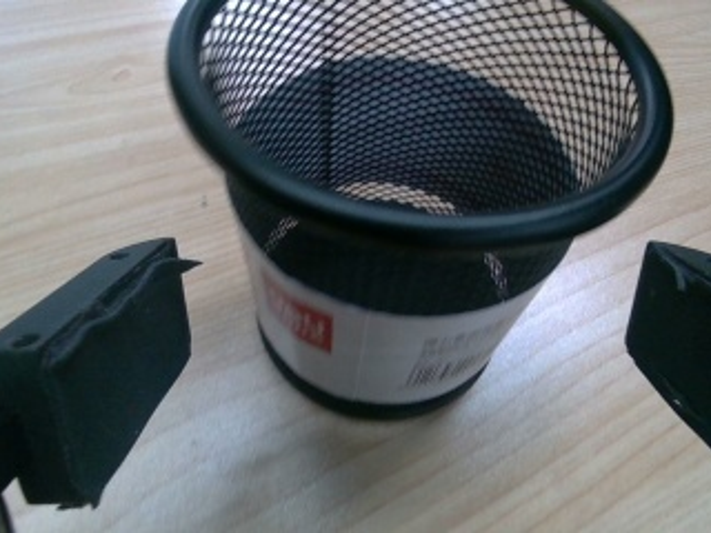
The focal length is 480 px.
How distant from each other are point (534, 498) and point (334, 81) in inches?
5.34

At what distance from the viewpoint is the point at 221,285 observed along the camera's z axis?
0.172 m

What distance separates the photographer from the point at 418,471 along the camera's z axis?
0.461 ft

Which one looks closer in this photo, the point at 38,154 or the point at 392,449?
the point at 392,449

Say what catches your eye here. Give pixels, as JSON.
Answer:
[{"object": "mesh cup", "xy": [414, 209]}]

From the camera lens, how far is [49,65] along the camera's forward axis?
231mm

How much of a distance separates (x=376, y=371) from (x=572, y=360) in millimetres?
83

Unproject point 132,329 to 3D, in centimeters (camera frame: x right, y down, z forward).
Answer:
(-3.4, 1.0, 7.5)

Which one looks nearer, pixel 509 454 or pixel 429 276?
pixel 429 276

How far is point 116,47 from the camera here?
24.0 cm

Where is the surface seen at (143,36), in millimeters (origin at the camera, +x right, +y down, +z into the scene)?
(-107, -116, 247)

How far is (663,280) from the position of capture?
0.080 m

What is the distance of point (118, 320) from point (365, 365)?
0.058 meters

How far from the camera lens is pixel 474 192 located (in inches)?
6.27

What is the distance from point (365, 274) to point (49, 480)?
0.054 metres

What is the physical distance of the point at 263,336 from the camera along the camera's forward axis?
152 mm

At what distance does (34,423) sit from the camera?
63 millimetres

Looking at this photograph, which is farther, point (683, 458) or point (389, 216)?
point (683, 458)
